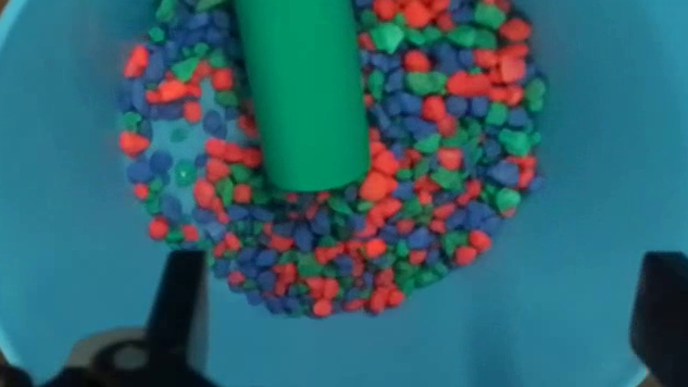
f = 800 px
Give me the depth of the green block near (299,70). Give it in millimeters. 196 millimeters
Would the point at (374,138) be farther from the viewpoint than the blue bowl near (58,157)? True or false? true
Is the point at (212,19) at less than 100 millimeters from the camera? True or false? false
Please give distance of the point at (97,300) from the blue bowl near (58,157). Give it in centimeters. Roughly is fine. 4 centimeters
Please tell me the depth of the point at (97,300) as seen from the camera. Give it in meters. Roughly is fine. 0.21 meters
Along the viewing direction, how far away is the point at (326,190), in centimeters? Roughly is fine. 23 centimeters
